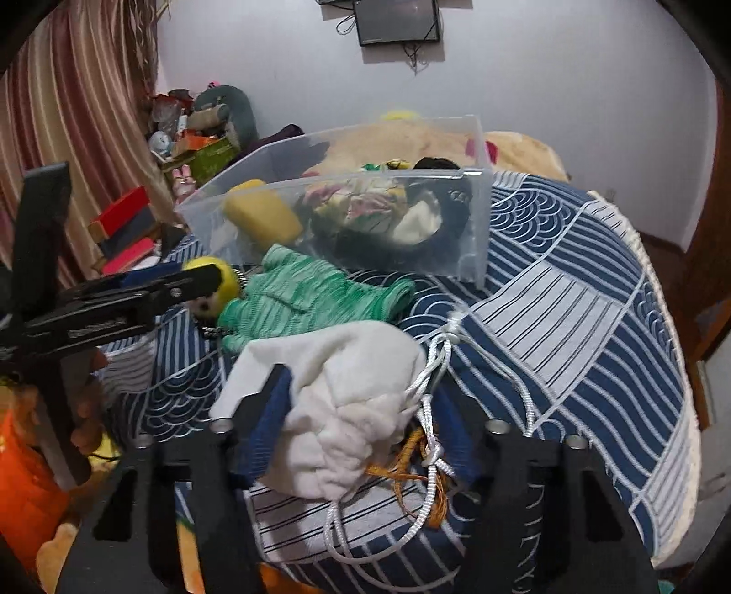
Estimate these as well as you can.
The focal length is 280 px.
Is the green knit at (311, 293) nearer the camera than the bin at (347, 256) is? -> Yes
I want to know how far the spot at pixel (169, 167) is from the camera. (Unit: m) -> The camera is 1.280 metres from the spot at pixel (169, 167).
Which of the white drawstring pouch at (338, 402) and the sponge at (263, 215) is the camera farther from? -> That would be the sponge.
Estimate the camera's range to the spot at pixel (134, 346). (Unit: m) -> The depth is 0.209 metres.
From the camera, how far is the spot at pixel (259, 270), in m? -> I'd estimate 0.224 metres.
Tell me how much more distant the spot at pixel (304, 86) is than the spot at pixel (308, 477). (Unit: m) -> 1.143 metres behind.
